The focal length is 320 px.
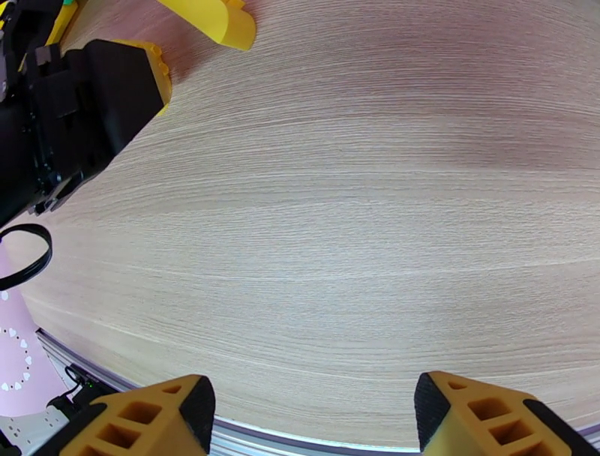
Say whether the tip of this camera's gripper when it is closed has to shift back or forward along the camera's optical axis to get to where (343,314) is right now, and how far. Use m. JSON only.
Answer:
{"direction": "forward", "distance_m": 0.108}

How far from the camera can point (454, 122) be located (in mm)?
138

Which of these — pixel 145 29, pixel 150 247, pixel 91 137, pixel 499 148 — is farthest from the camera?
pixel 150 247

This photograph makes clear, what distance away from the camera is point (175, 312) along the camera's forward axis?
0.815 feet

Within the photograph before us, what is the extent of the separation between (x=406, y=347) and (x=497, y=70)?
0.18 meters

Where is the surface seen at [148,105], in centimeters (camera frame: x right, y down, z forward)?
(-7.7, -6.3, 12.6)

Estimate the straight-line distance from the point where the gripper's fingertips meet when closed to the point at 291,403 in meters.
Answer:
0.19

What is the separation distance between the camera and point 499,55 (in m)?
0.12

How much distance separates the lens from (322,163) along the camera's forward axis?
0.545 ft

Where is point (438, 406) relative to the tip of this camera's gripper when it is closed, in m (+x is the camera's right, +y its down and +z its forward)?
(0.033, -0.002, -0.017)

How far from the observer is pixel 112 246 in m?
0.25

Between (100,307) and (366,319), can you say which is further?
(100,307)

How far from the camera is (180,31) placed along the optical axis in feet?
0.51

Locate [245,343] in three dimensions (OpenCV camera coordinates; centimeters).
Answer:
(-5.1, 8.4, 23.5)

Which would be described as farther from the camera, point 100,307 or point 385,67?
point 100,307

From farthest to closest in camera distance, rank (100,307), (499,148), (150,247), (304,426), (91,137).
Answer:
1. (100,307)
2. (304,426)
3. (150,247)
4. (499,148)
5. (91,137)

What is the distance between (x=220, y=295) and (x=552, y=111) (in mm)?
248

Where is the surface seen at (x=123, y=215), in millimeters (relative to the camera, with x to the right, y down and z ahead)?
(-156, -17, 227)

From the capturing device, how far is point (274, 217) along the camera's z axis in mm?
186

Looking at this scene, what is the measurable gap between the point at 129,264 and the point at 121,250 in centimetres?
1.5

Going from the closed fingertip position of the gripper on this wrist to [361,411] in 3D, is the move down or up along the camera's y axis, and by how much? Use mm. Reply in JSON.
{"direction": "down", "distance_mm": 96}

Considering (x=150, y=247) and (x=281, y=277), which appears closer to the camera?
(x=281, y=277)

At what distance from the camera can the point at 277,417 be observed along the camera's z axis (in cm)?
26.6

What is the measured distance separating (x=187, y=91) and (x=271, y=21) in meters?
0.07

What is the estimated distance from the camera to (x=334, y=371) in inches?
8.64

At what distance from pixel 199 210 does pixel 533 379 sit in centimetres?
27.8

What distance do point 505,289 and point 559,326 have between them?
62mm
